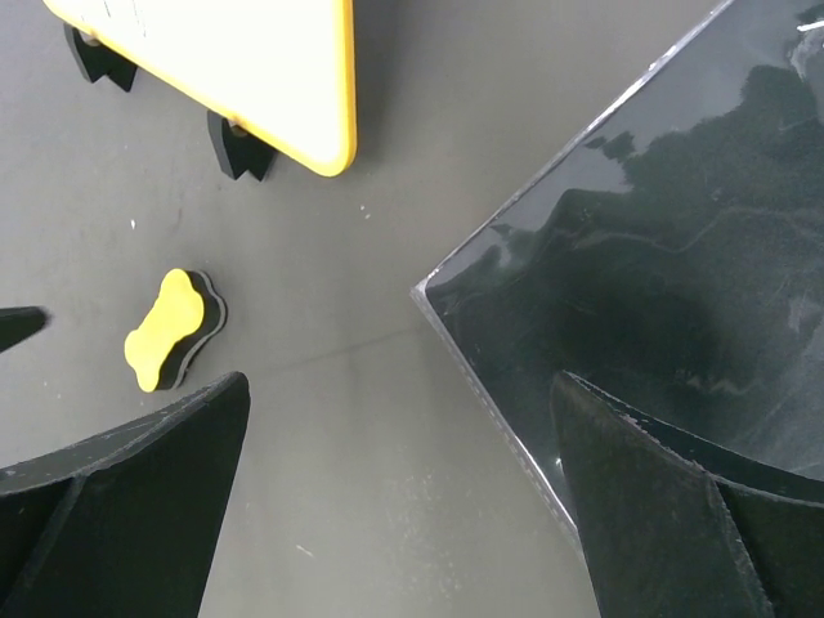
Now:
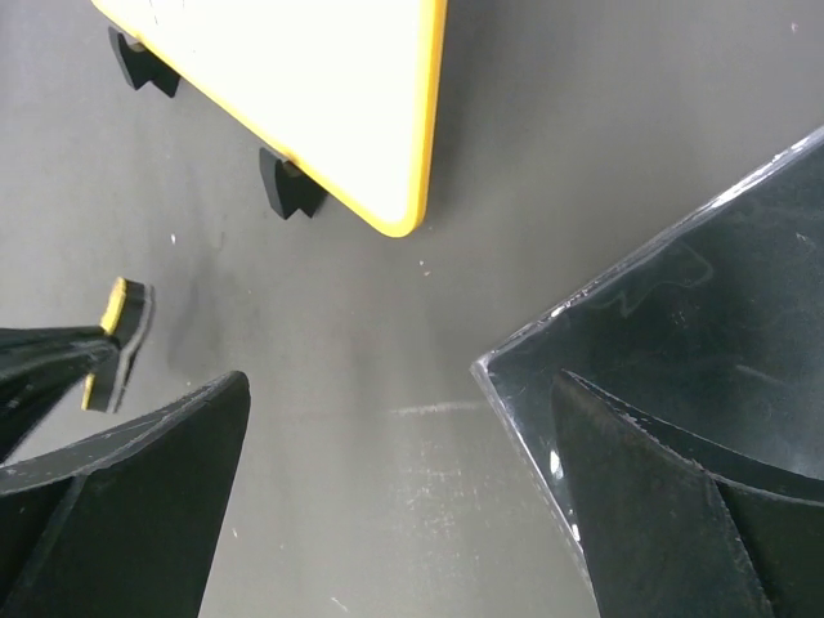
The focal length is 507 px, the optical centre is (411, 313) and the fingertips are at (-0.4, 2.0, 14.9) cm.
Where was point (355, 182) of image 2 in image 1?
[291, 129]
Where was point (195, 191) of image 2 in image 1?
[152, 175]
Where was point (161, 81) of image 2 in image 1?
[117, 76]
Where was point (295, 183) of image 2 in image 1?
[242, 143]
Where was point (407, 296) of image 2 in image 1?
[351, 240]
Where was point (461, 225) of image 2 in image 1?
[394, 167]
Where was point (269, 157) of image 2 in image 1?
[216, 119]
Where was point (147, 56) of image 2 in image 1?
[102, 50]
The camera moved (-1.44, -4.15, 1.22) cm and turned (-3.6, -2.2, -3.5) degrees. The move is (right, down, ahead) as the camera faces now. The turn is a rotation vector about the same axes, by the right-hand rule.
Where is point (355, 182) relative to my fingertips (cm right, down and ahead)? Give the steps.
Match in image 1: (291, 129)
Lens distortion: small
Corrected for the turn = (291, 129) rotated by (3.6, 2.2, 3.5) degrees = (321, 87)
Shift in y = 87 - 182 = -95 px
Pixels from centre = 87 - 313 = -226 px
Depth = (focal length * move down - pixels from centre * move ahead) / shift = (507 * (-4.15) - (-226) * 1.22) / (-95) = (-2104.05 - (-275.72)) / (-95) = -1828.33 / (-95) = 19.2 cm
Right of the camera = (x - centre x) * depth / focal length = (355 - 411) * 19.2 / 507 = -2.1 cm
Down from the camera = (y - centre y) * depth / focal length = (182 - 313) * 19.2 / 507 = -5.0 cm
From the fingertips = (right, down, depth) - fingertips = (-2.1, -5.0, 19.2) - (-0.4, 2.0, 14.9) = (-1.7, -7.0, 4.3) cm
Would closing now pinch that exact spot? no
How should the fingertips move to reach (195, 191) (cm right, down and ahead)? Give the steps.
Match in image 1: (152, 175)
Lens distortion: small
Corrected for the turn = (152, 175) rotated by (3.6, 2.2, 3.5) degrees = (181, 128)
Shift in y = 128 - 191 = -63 px
Pixels from centre = 128 - 313 = -185 px
Depth = (focal length * move down - pixels from centre * move ahead) / shift = (507 * (-4.15) - (-185) * 1.22) / (-63) = (-2104.05 - (-225.7)) / (-63) = -1878.35 / (-63) = 29.8 cm
Right of the camera ≈ -12.8 cm
Down from the camera ≈ -7.2 cm
From the fingertips = (right, down, depth) - fingertips = (-12.8, -7.2, 29.8) - (-0.4, 2.0, 14.9) = (-12.4, -9.2, 14.9) cm
Would closing now pinch that exact spot? no
